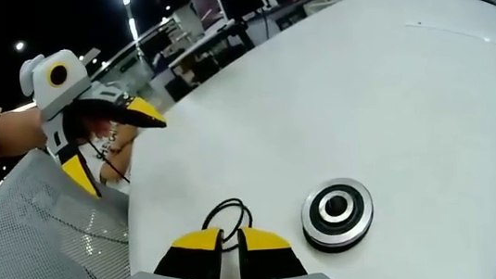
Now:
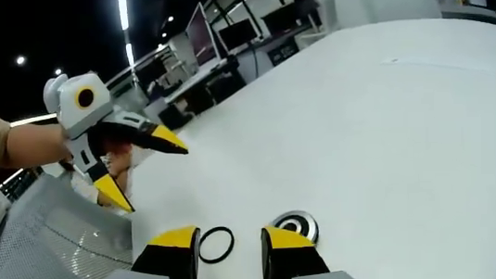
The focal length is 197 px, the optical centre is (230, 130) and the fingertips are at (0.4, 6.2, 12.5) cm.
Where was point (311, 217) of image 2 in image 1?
[361, 186]
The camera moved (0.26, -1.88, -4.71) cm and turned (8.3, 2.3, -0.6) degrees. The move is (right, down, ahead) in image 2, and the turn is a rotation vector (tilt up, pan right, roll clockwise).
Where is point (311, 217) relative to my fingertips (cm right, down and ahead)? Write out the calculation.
Match in image 1: (361, 186)
Lens distortion: too large to triangulate
Depth ≈ 13.6 cm
Right of the camera ≈ 6.4 cm
Down from the camera ≈ 6.9 cm
From the fingertips = (right, down, depth) - fingertips = (6.4, 6.9, 13.6) - (0.4, 6.2, 12.5) = (6.0, 0.7, 1.1) cm
Between the fingers? no
